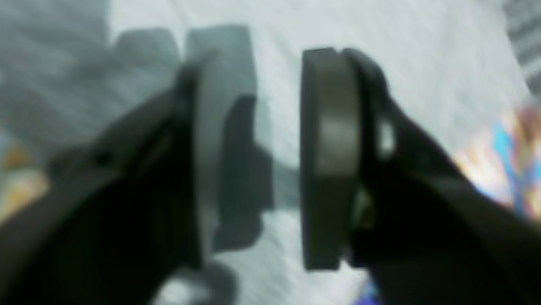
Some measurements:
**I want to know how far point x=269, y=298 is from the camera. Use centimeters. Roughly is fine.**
It's roughly 21 centimeters from the lens.

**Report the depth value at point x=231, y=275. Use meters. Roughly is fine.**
Its depth is about 0.20 meters.

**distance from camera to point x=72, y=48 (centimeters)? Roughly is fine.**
Maybe 18 centimeters.

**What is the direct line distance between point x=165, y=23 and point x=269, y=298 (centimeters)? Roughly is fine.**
Roughly 11 centimeters.

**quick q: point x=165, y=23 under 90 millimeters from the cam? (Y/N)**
N

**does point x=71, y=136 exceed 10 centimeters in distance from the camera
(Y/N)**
Y

